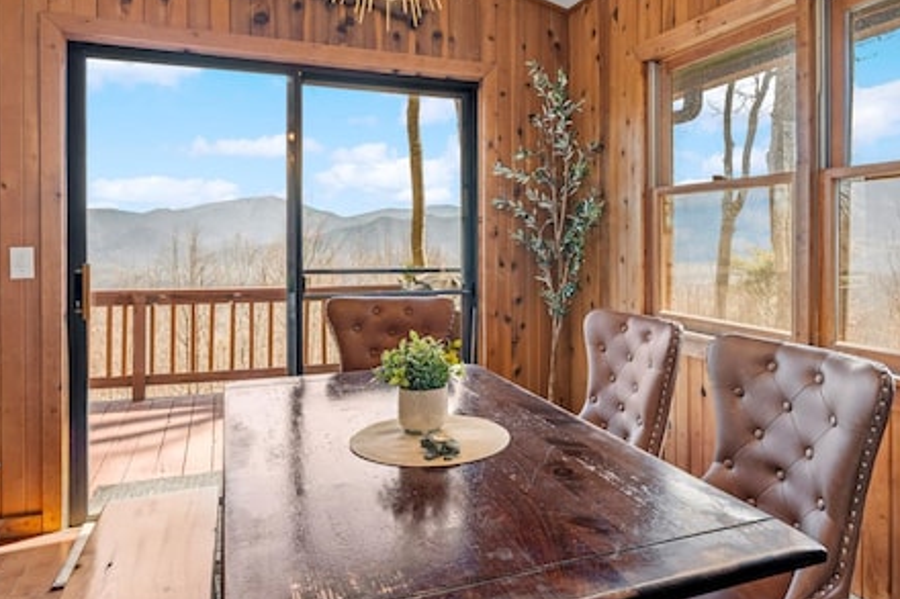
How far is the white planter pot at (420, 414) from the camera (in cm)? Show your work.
Edges: (397, 412), (447, 411)
True size ≈ 13.3 cm
Size in the image = √((447 - 397)² + (412 - 411)²) = 50 px
Focal length ≈ 600 px
Depth = focal length × true size / size in the image = 600 × 13.3 / 50 = 159.6 cm
